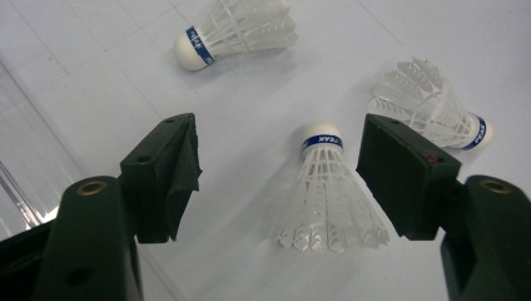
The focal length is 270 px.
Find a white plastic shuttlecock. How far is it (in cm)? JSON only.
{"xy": [436, 113], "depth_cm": 14.7}
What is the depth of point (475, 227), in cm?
6.3
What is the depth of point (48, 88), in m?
0.18
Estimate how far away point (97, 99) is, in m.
0.19
